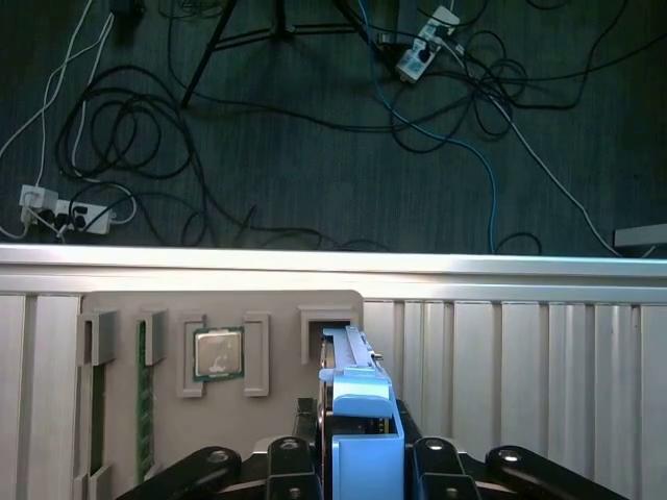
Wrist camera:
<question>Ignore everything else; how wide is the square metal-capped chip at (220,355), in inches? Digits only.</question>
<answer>1.4</answer>
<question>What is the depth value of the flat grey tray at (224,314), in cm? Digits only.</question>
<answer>30.7</answer>
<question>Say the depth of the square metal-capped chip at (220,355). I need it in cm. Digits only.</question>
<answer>29.9</answer>
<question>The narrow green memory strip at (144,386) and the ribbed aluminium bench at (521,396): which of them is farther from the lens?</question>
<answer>ribbed aluminium bench</answer>
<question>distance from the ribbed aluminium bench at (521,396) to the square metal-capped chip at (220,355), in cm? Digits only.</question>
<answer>23.9</answer>
